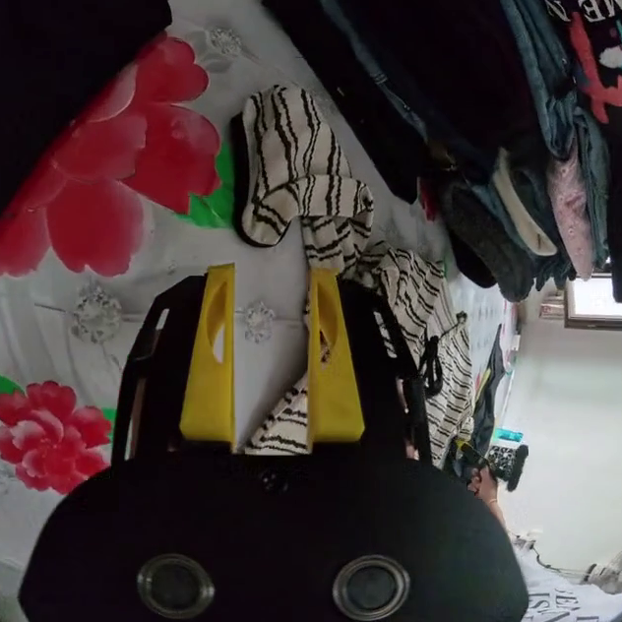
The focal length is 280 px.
Say which is nearer to the lens: the spot at x=458, y=299 or the spot at x=394, y=177. -> The spot at x=394, y=177.
Estimate depth: the spot at x=159, y=268. I need it in inches. Round it. Don't use digits. -> Six inches.
Tell me the distance between the camera and the spot at x=274, y=211. I need it in inches. Round it. Don't use digits. -> Six inches.
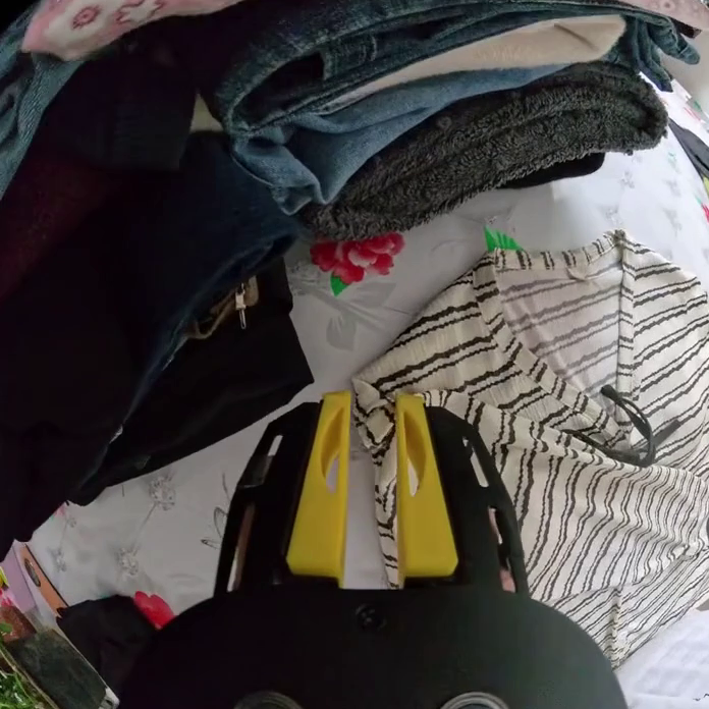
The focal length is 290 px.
Estimate depth: the spot at x=602, y=404. I need it in inches. Round it. Don't use digits. -> Eight inches.
Tell me the distance between the camera and the spot at x=221, y=487. I need it in inches. Round it. Don't use digits. -> Eight inches.
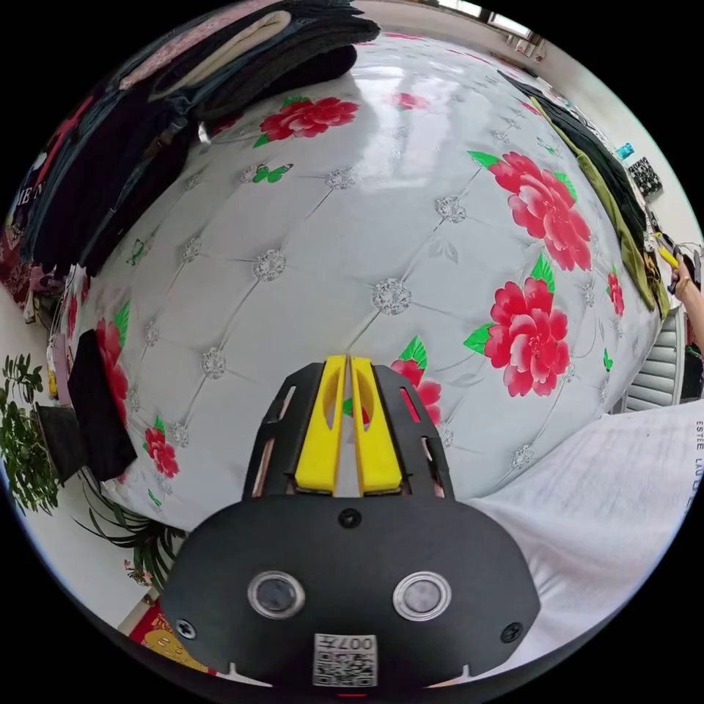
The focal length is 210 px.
Estimate depth: the spot at x=395, y=254. I need it in inches. Round it. Don't use digits. -> Six inches.
Tell me the distance between the camera and the spot at x=441, y=427. I need it in inches. Round it. Don't use digits. -> Six inches.
